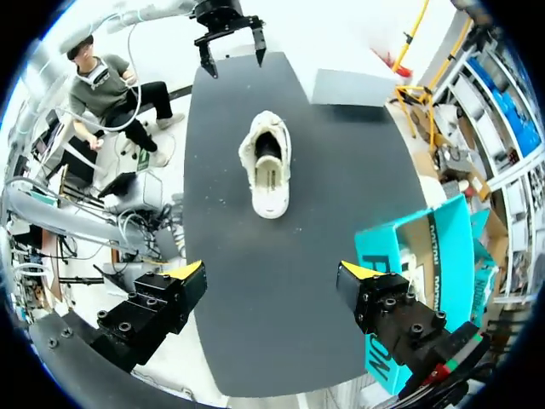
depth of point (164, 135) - 128.6 centimeters
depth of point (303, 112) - 47.8 centimeters
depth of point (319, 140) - 45.2 centimeters
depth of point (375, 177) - 42.5 centimeters
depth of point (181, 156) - 122.2 centimeters
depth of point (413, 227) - 38.3 centimeters
